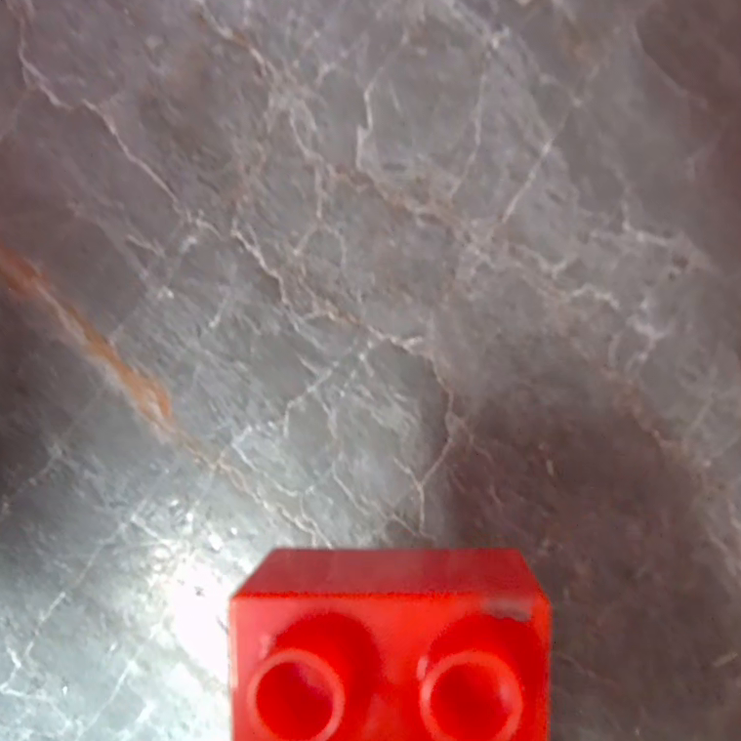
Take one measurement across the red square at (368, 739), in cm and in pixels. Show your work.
Real span ≈ 3.1 cm
Edge pixels: (233, 739), (547, 739)
Apparent span = 547 - 233 = 314 px
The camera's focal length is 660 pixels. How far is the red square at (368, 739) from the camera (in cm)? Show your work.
Depth = focal length × real span / apparent span = 660 × 3.1 / 314 = 6.5 cm
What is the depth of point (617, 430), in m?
0.118
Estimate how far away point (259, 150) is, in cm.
11.8
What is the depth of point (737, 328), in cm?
11.5
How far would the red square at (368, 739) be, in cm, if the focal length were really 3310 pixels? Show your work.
Depth = focal length × real span / apparent span = 3310 × 3.1 / 314 = 32.7 cm
